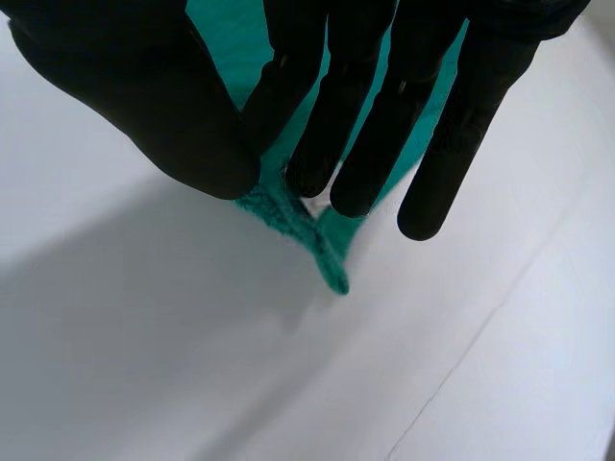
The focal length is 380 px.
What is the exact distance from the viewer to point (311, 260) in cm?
20.4

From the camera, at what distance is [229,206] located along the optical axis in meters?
0.19

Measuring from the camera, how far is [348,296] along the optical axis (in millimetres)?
208
